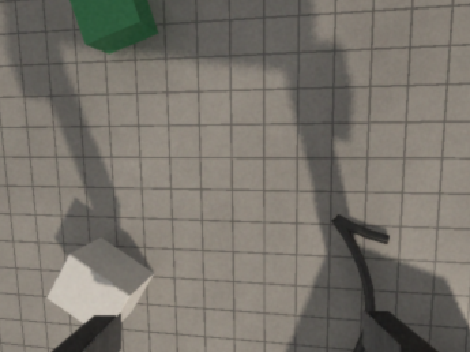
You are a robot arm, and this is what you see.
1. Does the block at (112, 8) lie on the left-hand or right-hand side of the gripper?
Left.
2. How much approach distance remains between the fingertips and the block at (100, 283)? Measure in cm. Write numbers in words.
Two centimetres.
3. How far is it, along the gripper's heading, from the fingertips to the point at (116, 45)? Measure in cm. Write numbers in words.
Two centimetres.
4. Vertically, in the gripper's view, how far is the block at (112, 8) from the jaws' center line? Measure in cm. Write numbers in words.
Up by fourteen centimetres.
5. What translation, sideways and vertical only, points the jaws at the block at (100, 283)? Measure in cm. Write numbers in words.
Left by seven centimetres, then up by one centimetre.
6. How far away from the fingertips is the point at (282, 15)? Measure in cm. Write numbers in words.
Fourteen centimetres.
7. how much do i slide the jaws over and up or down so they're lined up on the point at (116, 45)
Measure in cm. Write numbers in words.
Left by six centimetres, then up by thirteen centimetres.
